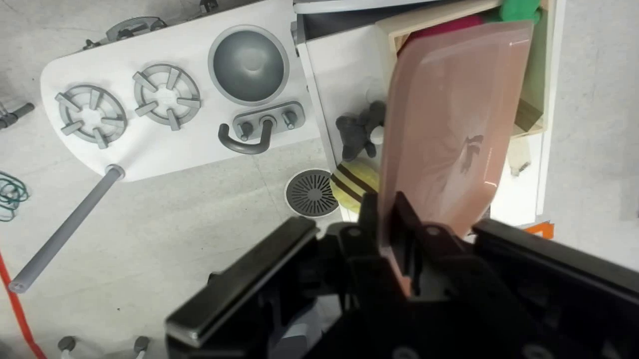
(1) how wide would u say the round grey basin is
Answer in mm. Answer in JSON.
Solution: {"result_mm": 159}
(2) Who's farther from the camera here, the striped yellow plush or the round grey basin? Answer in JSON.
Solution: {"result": "round grey basin"}
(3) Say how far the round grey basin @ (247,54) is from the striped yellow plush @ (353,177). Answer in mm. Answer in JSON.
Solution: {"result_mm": 473}
